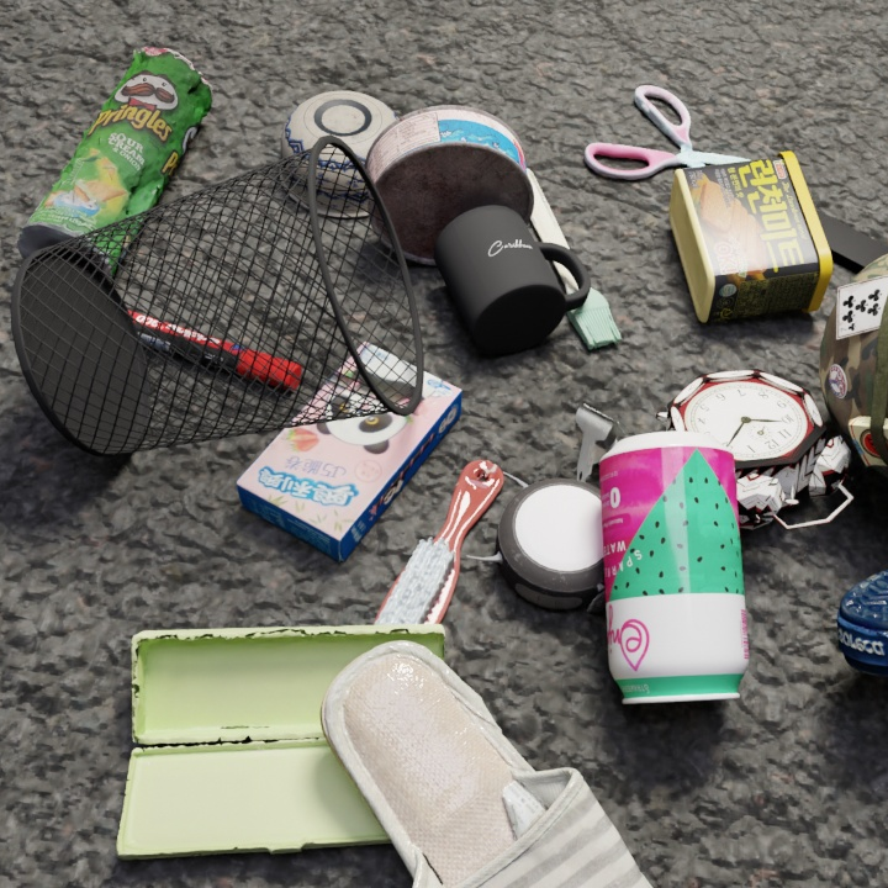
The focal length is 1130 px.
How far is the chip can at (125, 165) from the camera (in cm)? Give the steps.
Edge pixels: (161, 48), (24, 258)
True size across the line of sight ≈ 20.1 cm
Size in the image = √((161 − 24)² + (258 − 48)²) = 251 px
Distance = focal length × true size / size in the image = 1130 × 20.1 / 251 = 90.5 cm
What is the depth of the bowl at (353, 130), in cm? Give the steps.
Edge pixels: (338, 90), (339, 218)
True size across the line of sight ≈ 10.8 cm
Size in the image = √((339 − 338)² + (218 − 90)²) = 128 px
Distance = focal length × true size / size in the image = 1130 × 10.8 / 128 = 95.3 cm
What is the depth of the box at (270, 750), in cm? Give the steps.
Edge pixels: (131, 654), (443, 654)
True size across the line of sight ≈ 18.7 cm
Size in the image = 443 − 131 = 312 px
Distance = focal length × true size / size in the image = 1130 × 18.7 / 312 = 67.7 cm
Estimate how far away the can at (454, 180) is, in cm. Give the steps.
Edge pixels: (384, 205), (520, 145)
True size across the line of sight ≈ 11.8 cm
Size in the image = √((520 − 384)² + (205 − 145)²) = 149 px
Distance = focal length × true size / size in the image = 1130 × 11.8 / 149 = 89.5 cm
